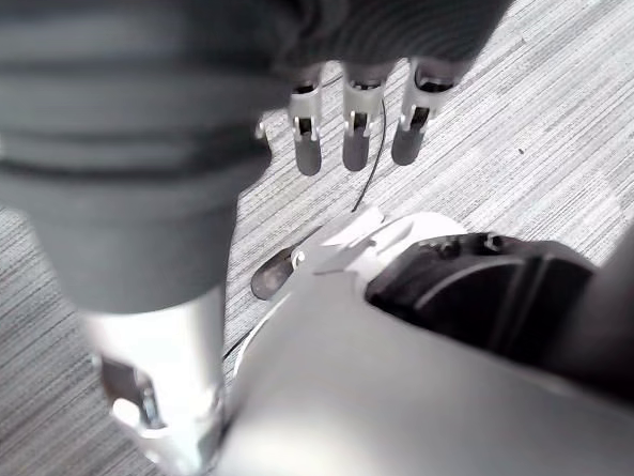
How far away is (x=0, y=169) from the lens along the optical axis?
43 millimetres

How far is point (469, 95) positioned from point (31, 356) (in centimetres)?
78.8

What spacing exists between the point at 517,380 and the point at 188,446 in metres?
0.08

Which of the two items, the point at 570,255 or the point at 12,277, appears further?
the point at 12,277

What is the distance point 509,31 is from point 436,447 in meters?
0.69

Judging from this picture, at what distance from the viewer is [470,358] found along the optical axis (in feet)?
0.27

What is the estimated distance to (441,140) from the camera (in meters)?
0.57

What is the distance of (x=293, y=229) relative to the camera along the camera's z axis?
0.54 metres

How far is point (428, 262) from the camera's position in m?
0.15

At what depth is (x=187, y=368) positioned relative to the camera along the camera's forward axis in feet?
0.22

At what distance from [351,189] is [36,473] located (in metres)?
0.66

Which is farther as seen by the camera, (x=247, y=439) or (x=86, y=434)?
(x=86, y=434)

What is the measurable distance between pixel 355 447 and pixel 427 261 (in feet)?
0.28

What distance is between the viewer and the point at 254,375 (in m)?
0.11

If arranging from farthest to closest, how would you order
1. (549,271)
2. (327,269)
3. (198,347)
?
(327,269), (549,271), (198,347)

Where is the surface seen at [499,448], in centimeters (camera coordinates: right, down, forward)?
(3.6, 4.1, 6.7)

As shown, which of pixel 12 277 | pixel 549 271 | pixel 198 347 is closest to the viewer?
pixel 198 347

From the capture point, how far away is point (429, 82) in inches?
4.87

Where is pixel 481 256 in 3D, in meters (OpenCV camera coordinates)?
(0.067, 0.008, 0.145)

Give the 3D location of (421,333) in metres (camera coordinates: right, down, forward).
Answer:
(0.029, 0.027, 0.096)

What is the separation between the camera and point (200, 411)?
0.07 metres

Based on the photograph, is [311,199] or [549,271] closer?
[549,271]

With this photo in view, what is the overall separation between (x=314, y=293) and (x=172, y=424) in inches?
3.22
